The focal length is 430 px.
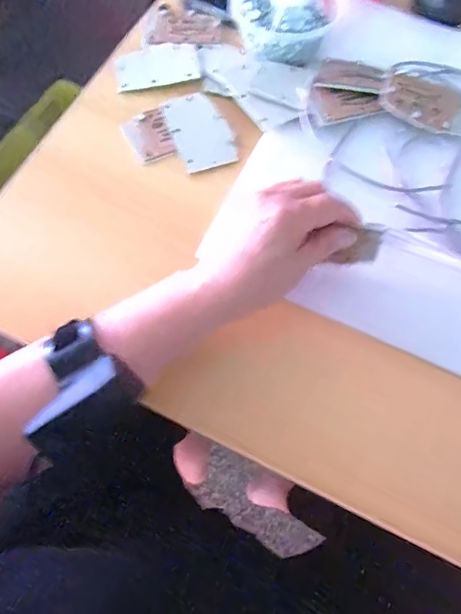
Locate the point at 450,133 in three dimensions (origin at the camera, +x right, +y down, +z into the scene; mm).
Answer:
(212, -167, 412)

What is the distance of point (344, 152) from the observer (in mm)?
403

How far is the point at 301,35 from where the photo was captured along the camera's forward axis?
41.8 cm

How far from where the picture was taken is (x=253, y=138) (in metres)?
0.41

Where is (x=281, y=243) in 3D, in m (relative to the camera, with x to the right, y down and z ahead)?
(0.034, -0.043, 0.286)

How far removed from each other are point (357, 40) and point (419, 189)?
0.641 ft

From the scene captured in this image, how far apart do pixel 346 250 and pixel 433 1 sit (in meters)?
0.34

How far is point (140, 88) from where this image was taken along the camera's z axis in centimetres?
43.7

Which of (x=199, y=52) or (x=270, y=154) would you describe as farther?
(x=199, y=52)

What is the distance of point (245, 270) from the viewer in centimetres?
28.8

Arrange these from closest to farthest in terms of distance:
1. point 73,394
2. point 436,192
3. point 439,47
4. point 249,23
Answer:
point 73,394 < point 436,192 < point 249,23 < point 439,47

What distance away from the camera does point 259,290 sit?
0.30m

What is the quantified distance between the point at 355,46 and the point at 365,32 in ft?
0.08

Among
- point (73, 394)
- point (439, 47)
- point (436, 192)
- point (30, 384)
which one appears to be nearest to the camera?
point (73, 394)

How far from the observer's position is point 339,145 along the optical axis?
15.92 inches

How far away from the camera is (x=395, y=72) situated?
0.42m

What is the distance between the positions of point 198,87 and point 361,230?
24.7 cm

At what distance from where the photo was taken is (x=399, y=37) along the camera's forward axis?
470 mm

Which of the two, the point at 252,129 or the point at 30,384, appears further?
the point at 252,129

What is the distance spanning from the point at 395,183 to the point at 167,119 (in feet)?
0.74

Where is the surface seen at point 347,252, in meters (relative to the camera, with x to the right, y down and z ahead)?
(0.093, -0.043, 0.338)

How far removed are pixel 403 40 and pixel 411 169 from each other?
0.18 m

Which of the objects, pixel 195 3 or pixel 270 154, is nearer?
pixel 270 154
